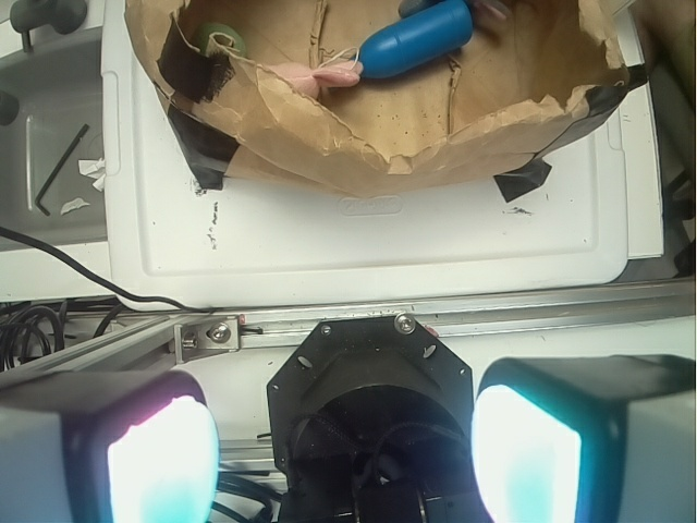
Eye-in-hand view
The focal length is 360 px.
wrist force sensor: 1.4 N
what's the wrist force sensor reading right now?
1.4 N
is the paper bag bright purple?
no, it's brown
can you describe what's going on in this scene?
an open container with some colourful items inside sits on a white plastic surface, held with dark tape. below it there are metal rails, a black mount and cables, and two glowing gripper fingers stick in at the bottom. a grey tray with a few scraps is off to the left.
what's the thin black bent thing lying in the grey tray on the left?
it looks like a hex key.
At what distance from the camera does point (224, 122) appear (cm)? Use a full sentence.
The range from the camera to point (224, 122) is 16.9 cm.
